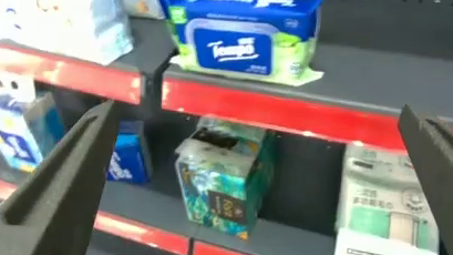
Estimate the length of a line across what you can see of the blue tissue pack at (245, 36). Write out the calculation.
True size ≈ 16.8 cm
Endpoints: (172, 33), (316, 40)
Size in pixels = √((316 - 172)² + (40 - 33)²) = 144 px
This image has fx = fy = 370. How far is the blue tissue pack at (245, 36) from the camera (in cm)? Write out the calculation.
Depth = focal length · true size / size in pixels = 370 · 16.8 / 144 = 43.2 cm
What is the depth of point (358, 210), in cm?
66.6
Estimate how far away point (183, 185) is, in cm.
66.7
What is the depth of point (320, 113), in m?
0.419
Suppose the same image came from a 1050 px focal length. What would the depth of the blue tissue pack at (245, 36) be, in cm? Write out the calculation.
Depth = focal length · true size / size in pixels = 1050 · 16.8 / 144 = 122.5 cm
